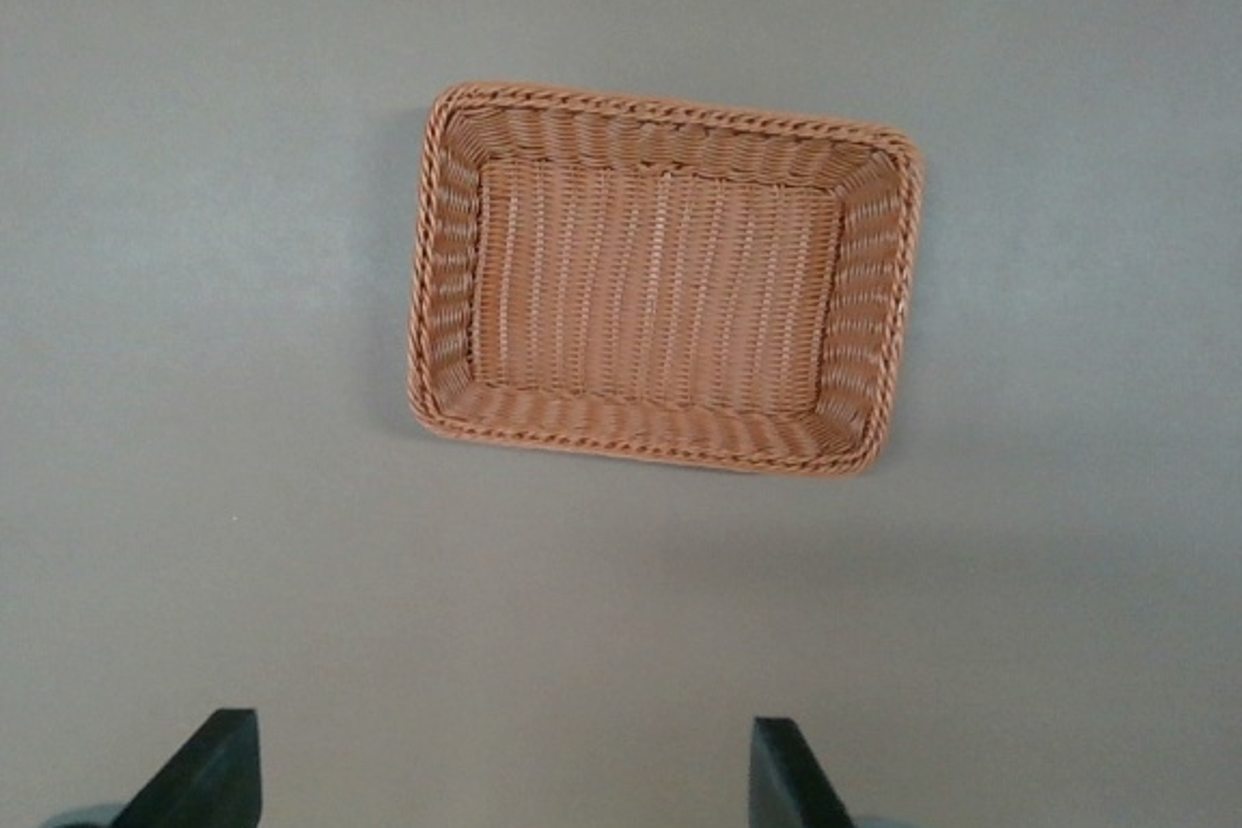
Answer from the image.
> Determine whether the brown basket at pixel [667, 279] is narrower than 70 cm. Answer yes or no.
yes
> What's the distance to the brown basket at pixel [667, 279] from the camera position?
It's 64.0 cm away.
